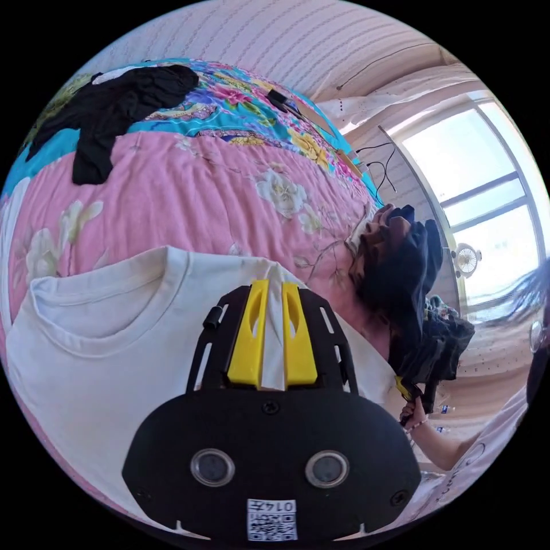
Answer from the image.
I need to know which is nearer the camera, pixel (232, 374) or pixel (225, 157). Pixel (232, 374)
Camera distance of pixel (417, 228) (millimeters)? 352 millimeters
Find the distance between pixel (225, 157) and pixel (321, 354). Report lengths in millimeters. 371 millimeters
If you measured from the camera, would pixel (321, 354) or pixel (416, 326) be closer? Pixel (321, 354)
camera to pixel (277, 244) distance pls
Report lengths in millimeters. 290 millimeters
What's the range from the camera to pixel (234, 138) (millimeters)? 307 millimeters
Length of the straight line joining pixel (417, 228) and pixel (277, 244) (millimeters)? 427 millimeters
